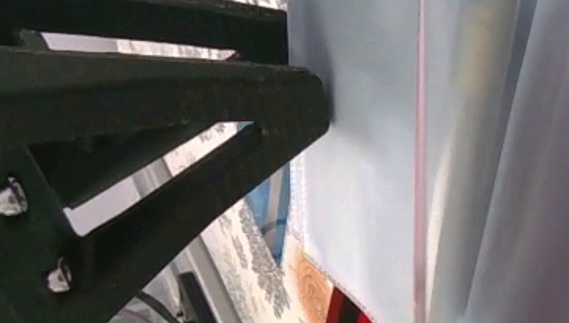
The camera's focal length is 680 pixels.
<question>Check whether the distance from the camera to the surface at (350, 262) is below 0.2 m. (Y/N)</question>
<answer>Y.</answer>
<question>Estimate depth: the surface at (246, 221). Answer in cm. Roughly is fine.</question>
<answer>33 cm.</answer>
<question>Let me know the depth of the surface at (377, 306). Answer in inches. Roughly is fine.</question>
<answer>6 in.</answer>
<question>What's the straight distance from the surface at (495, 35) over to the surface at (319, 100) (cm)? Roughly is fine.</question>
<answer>5 cm.</answer>
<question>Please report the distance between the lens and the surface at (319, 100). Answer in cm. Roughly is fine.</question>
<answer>15 cm.</answer>
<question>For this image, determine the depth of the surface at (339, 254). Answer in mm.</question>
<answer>174 mm.</answer>
